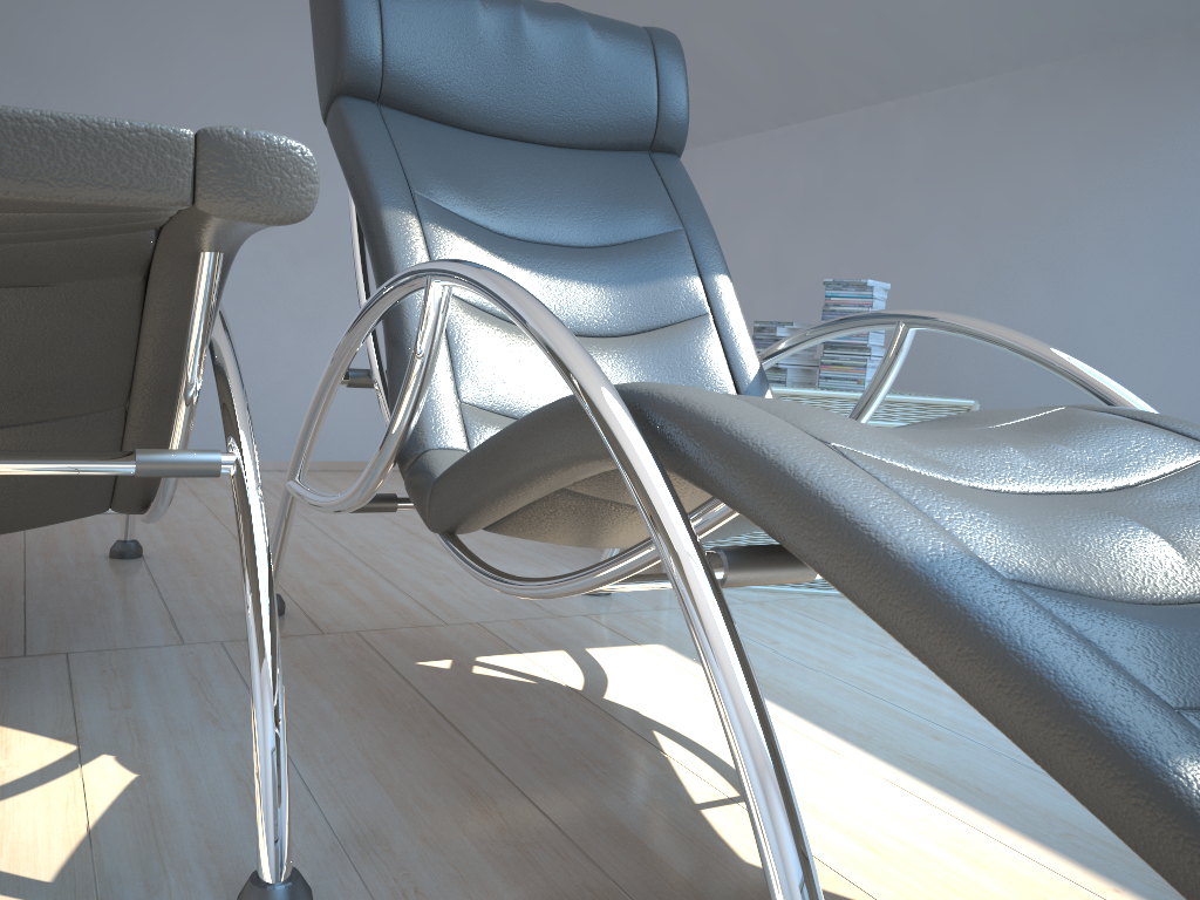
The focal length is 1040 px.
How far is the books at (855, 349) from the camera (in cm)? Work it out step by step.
Edge pixels: (855, 278), (848, 391)
Actual span ≈ 30.2 cm
Span in the image = sqrt((855 - 848)^2 + (391 - 278)^2) = 113 px
Distance from the camera = focal length * actual span / span in the image = 1040 * 30.2 / 113 = 277.9 cm
